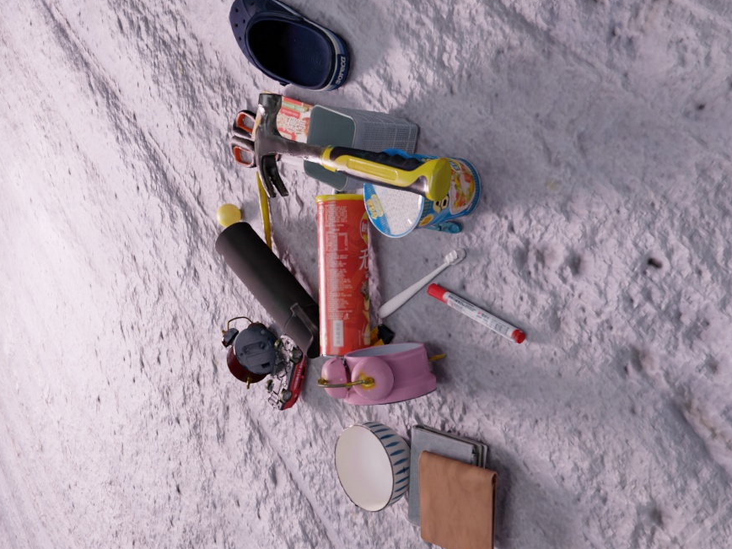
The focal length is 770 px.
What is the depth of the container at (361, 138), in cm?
95.8
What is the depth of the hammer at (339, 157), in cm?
88.3
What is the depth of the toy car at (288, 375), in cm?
119.7
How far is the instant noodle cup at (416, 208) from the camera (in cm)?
88.1
